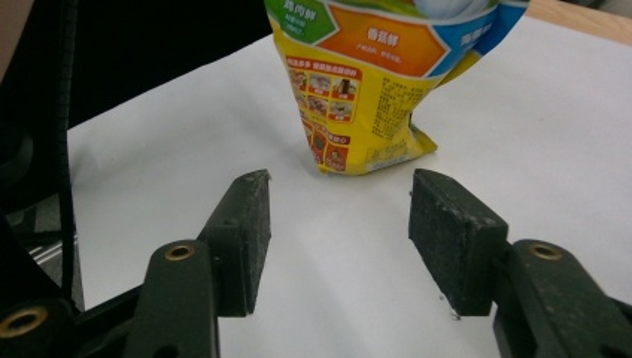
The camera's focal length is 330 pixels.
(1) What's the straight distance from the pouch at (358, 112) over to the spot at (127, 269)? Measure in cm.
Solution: About 20.7 centimetres.
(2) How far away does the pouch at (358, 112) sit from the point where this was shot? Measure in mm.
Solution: Its depth is about 205 millimetres.
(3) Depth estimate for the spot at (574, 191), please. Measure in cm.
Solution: It's roughly 21.7 centimetres from the lens.
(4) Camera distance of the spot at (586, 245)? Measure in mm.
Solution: Around 194 millimetres.
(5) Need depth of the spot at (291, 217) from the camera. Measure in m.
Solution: Close to 0.247 metres.
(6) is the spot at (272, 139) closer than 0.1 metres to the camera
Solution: no
